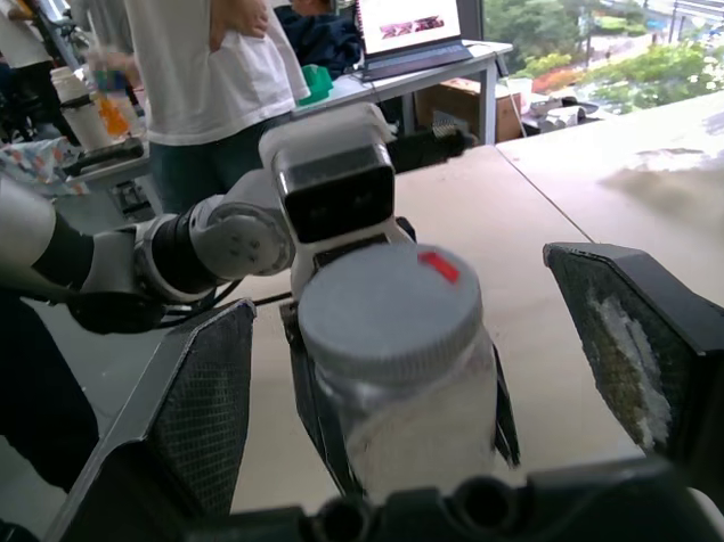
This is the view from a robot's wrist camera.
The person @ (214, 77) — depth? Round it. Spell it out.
Ninety-three centimetres
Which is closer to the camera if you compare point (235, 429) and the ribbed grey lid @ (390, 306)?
Point (235, 429)
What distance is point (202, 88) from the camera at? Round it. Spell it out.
Ninety-three centimetres
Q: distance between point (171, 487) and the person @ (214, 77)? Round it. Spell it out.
One hundred centimetres
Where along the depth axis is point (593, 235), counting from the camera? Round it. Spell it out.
Forty-five centimetres
